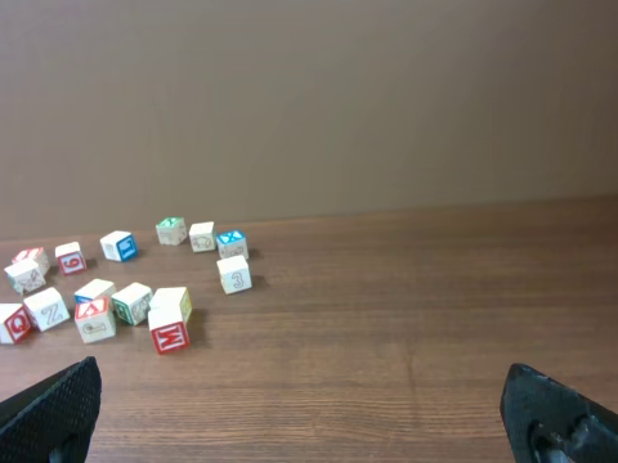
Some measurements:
Input: am i left of the bird cube at pixel (94, 310)
Output: no
Input: How far does the hand have to reach forward to get level with the bird cube at pixel (94, 310)?
Output: around 10.5 inches
